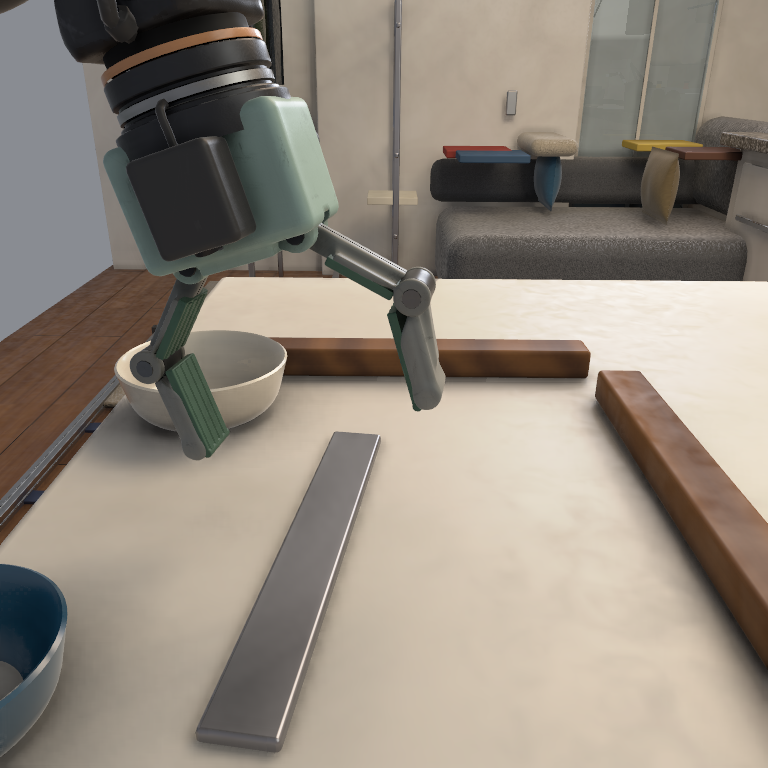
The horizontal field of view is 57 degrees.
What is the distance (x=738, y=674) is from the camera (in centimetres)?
26.5

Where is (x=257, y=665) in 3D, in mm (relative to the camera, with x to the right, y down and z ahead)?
(-47, 105, 261)

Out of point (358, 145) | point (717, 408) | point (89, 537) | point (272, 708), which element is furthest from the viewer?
point (358, 145)

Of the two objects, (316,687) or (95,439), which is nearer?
(316,687)

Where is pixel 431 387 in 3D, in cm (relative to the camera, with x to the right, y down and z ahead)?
(2.0, 0.1, 28.8)

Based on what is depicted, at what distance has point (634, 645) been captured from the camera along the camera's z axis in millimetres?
278

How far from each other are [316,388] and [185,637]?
0.246 metres

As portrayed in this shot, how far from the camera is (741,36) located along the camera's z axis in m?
3.925

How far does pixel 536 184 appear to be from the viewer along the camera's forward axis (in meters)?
3.894

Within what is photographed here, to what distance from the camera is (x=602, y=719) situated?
0.806ft

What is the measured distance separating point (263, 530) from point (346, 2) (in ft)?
13.266

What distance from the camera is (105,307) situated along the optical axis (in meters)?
3.766

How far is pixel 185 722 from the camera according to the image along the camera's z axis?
0.799ft

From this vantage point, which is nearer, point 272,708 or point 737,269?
point 272,708

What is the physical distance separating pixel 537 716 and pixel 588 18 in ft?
13.982

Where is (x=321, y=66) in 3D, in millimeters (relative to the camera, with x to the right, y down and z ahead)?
(-349, -1774, 3906)

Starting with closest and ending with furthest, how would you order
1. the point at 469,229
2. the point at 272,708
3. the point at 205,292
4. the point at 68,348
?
the point at 272,708 → the point at 205,292 → the point at 68,348 → the point at 469,229

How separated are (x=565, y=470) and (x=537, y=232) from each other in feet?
10.542

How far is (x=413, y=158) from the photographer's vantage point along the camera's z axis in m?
4.101

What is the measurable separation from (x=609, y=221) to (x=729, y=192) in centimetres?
62.8

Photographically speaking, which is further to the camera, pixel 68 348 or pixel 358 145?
pixel 358 145

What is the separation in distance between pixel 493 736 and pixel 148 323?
3.538 meters

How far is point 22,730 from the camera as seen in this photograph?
228mm
